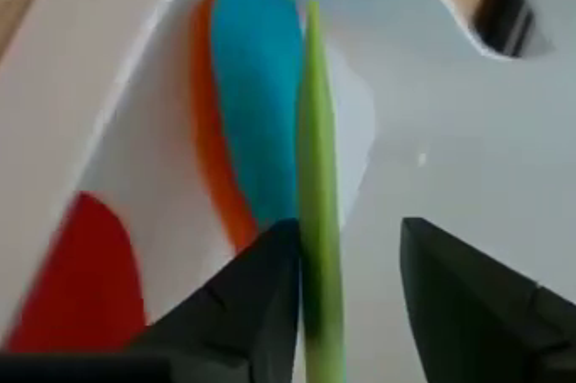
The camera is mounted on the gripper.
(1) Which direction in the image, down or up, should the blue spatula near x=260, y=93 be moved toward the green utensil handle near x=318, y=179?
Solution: Down.
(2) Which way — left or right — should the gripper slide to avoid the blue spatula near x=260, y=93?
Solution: Right.
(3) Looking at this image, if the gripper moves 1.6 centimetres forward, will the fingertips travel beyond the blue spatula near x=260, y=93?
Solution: No.
